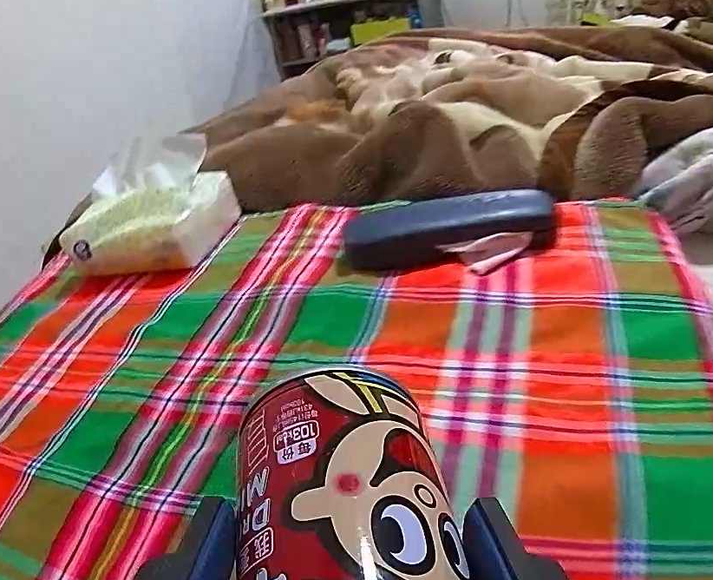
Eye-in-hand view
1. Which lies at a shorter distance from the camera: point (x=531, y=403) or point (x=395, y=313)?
point (x=531, y=403)
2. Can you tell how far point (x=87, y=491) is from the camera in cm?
22.7 centimeters
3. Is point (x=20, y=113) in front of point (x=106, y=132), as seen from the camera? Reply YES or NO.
YES
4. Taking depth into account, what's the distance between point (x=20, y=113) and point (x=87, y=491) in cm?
126.7 centimeters
